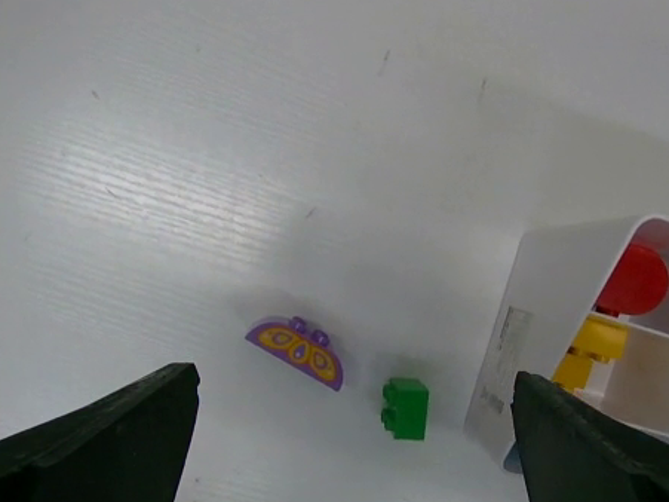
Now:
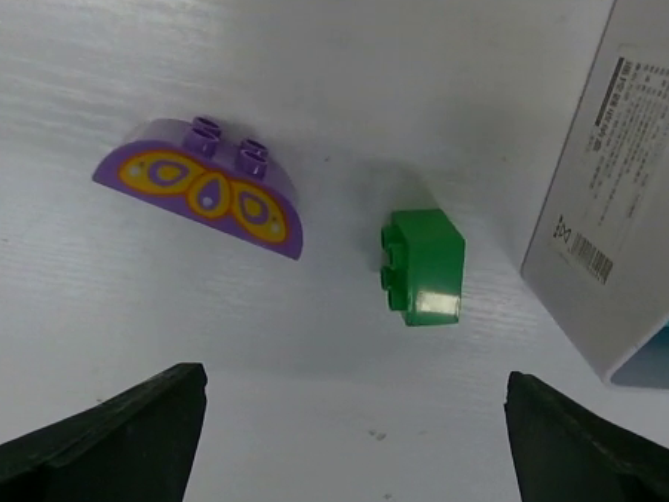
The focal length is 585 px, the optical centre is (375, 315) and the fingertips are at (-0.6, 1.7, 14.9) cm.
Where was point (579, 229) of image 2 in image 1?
[491, 390]
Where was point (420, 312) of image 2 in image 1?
[402, 431]
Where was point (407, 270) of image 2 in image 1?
[395, 406]
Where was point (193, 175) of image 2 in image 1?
[293, 341]
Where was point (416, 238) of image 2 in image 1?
[401, 388]
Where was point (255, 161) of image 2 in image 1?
[324, 338]
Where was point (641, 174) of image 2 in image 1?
[515, 360]
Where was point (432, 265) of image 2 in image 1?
[410, 404]
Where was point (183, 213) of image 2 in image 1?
[285, 359]
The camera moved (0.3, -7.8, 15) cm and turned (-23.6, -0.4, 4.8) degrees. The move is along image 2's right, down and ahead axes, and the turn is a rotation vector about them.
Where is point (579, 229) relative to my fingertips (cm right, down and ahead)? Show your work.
In image 1: (491, 390)
Lens distortion: small
Without the rotation = (491, 390) rotated by (23.6, 0.4, -4.8) degrees = (495, 133)
Disparity in y = 133 - 229 = -96 px
Pixels from centre = 133 - 315 = -182 px
Depth = (focal length × move down - pixels from centre × move ahead) / disparity = (585 × (-7.8) - (-182) × 15) / (-96) = (-4563 - (-2730)) / (-96) = -1833 / (-96) = 19.1 cm
Right of the camera = (x - centre x) × depth / focal length = (579 - 375) × 19.1 / 585 = 6.7 cm
Down from the camera = (y - centre y) × depth / focal length = (229 - 315) × 19.1 / 585 = -2.8 cm
From the fingertips = (right, down, depth) - fingertips = (6.7, -2.8, 19.1) - (-0.6, 1.7, 14.9) = (7.3, -4.5, 4.2) cm
Would closing now pinch that exact spot? no
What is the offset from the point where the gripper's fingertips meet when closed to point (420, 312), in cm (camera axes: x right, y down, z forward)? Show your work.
In image 1: (402, 431)
Lens distortion: small
Without the rotation = (402, 431) rotated by (23.6, 0.4, -4.8) degrees = (406, 184)
Disparity in y = 184 - 312 = -128 px
Pixels from centre = 184 - 315 = -131 px
Depth = (focal length × move down - pixels from centre × move ahead) / disparity = (585 × (-7.8) - (-131) × 15) / (-128) = (-4563 - (-1965)) / (-128) = -2598 / (-128) = 20.3 cm
Right of the camera = (x - centre x) × depth / focal length = (420 - 375) × 20.3 / 585 = 1.6 cm
Down from the camera = (y - centre y) × depth / focal length = (312 - 315) × 20.3 / 585 = -0.1 cm
From the fingertips = (right, down, depth) - fingertips = (1.6, -0.1, 20.3) - (-0.6, 1.7, 14.9) = (2.2, -1.8, 5.4) cm
Would closing now pinch that exact spot? no
